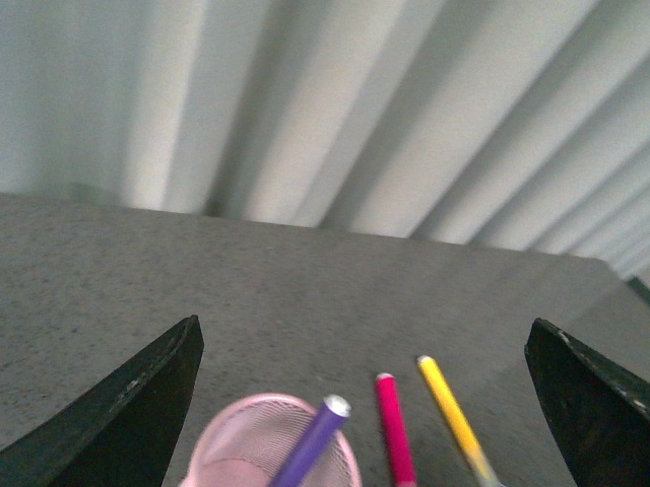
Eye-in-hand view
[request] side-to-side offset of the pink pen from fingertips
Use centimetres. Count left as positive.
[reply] -5.3
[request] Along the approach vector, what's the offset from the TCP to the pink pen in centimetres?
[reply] 20.1
